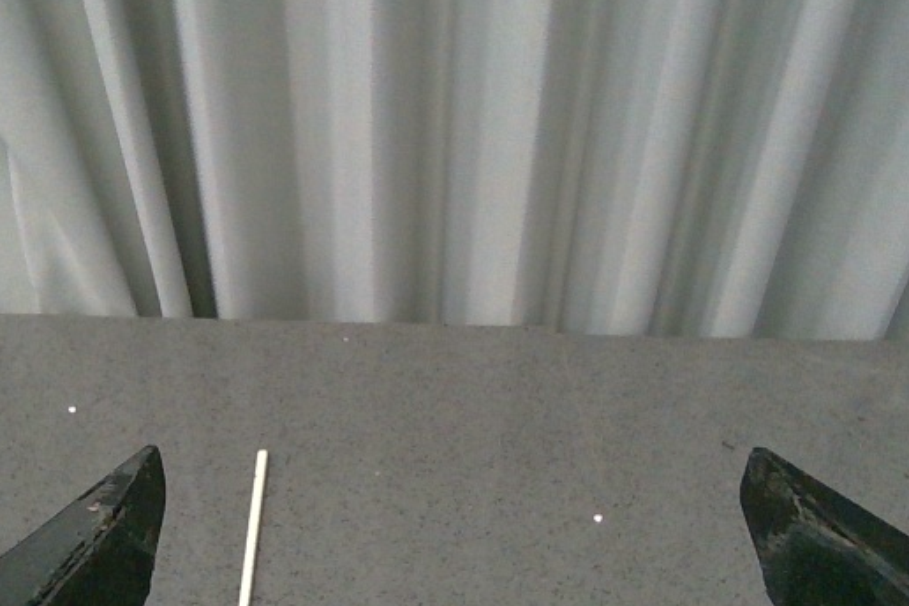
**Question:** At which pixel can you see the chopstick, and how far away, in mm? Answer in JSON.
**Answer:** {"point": [245, 580], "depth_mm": 420}

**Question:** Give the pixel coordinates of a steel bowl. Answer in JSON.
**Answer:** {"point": null}

